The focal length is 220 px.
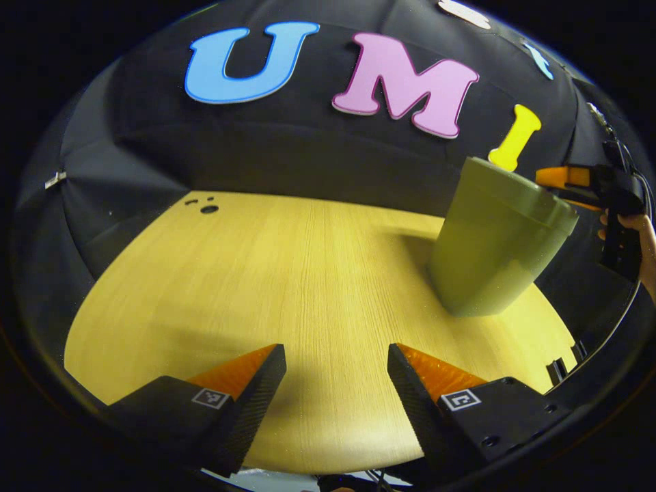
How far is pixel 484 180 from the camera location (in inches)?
10.35

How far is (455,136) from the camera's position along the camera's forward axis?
46.2cm

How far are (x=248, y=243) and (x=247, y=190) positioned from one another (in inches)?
10.92

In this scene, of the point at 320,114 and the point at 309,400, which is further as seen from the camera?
the point at 320,114

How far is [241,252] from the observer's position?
1.389 ft

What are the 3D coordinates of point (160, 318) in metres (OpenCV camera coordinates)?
(-0.257, 0.122, 0.243)

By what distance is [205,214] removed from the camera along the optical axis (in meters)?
0.54

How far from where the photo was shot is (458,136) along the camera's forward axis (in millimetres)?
462

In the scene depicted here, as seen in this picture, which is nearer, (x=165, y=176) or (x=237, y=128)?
(x=237, y=128)

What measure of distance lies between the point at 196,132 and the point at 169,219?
28.9cm

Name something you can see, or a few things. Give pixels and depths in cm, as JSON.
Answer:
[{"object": "worktop", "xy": [278, 287], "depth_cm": 35.7}]

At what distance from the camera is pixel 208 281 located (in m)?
0.34

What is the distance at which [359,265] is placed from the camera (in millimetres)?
443

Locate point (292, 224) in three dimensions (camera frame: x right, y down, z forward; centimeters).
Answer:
(-9.0, -6.3, 55.4)

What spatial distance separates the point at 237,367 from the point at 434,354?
29.1 cm

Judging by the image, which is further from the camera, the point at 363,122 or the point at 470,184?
the point at 363,122

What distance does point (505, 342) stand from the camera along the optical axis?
28.4 cm

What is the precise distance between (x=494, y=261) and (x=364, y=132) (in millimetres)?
458
